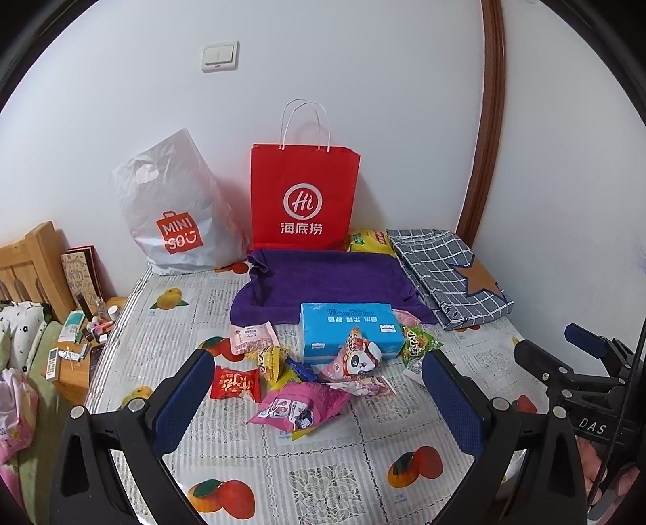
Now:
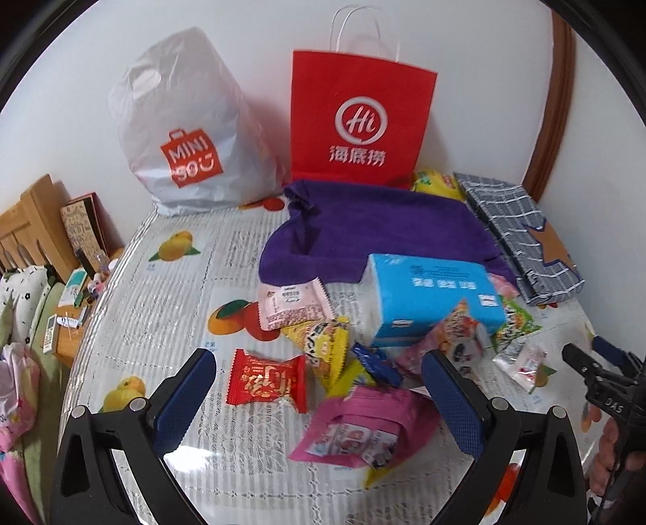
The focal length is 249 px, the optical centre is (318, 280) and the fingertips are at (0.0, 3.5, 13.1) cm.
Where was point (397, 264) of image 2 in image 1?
[318, 309]
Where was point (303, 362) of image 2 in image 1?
[258, 372]
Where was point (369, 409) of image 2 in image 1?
[292, 391]
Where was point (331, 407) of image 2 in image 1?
[273, 394]
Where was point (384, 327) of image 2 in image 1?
[306, 348]
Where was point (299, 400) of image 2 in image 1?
[255, 394]
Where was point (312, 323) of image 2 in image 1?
[263, 348]
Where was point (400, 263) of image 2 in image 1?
[320, 308]
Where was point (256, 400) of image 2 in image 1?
[229, 394]
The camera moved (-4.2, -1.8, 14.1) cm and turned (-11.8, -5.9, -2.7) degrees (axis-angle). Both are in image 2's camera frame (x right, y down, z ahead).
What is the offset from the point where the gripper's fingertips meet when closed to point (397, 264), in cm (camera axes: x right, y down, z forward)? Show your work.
In image 1: (318, 309)
Lens distortion: too large to triangulate
Depth ≈ 24.7 cm
Right of the camera ≈ 8.1 cm
Down from the camera ≈ -1.7 cm
Offset = (right, down, depth) - fingertips = (8.1, -1.7, 24.7) - (0.0, 3.5, 13.1) = (8.1, -5.2, 11.6) cm
If I closed now, would that point be between the fingertips? no
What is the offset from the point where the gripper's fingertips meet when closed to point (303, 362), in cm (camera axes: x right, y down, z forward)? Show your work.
In image 1: (258, 372)
Lens distortion: too large to triangulate
Depth ≈ 21.8 cm
Right of the camera ≈ -1.4 cm
Down from the camera ≈ 7.5 cm
Offset = (right, down, depth) - fingertips = (-1.4, 7.5, 21.8) - (0.0, 3.5, 13.1) = (-1.4, 4.0, 8.7) cm
If I closed now, would that point be between the fingertips? no
